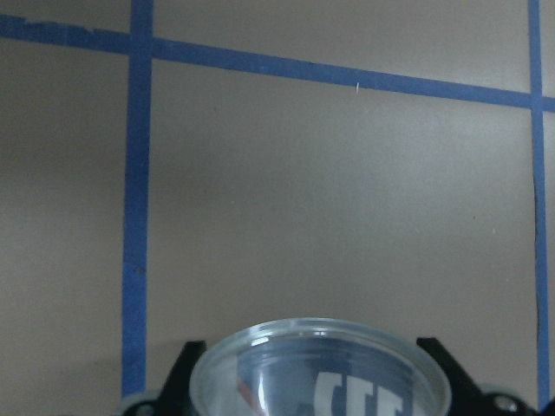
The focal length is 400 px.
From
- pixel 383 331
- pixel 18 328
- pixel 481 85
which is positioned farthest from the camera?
pixel 481 85

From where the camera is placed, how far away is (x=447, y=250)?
0.779 ft

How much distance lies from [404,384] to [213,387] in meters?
0.078

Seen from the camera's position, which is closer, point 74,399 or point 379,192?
point 74,399

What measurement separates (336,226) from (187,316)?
0.088m

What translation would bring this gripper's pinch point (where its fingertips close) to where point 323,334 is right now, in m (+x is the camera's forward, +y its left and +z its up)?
(0.021, -0.008, 0.002)

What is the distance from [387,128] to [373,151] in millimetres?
16

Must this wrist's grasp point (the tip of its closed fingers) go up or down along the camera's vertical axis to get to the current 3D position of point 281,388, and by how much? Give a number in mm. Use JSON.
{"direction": "down", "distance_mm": 21}

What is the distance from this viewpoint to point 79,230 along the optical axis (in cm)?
17.6

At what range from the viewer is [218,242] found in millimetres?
195

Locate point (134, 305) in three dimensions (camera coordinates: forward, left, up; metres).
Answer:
(0.181, 0.065, -0.043)

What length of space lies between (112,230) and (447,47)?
21.7 cm

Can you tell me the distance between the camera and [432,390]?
0.441 feet

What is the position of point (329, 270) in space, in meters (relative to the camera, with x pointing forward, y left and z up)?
(0.213, -0.027, -0.032)

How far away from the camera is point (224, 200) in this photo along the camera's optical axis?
0.196 metres

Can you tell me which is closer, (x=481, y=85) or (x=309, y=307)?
(x=309, y=307)

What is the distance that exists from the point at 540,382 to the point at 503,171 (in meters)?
0.137

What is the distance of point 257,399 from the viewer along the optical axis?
0.576 feet

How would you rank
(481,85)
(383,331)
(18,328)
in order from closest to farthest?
1. (18,328)
2. (383,331)
3. (481,85)

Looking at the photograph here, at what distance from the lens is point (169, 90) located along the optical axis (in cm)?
19.1

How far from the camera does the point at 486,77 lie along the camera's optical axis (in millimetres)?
253

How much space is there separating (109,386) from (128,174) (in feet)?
0.309

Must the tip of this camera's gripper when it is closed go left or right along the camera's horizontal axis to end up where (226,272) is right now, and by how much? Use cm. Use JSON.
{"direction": "left", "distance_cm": 3.7}

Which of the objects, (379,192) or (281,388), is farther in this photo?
(379,192)

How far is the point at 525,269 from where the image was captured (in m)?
0.256

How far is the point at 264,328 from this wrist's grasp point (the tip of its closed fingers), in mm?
33

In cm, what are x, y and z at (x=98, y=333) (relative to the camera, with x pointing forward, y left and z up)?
(17.6, 7.9, -5.4)
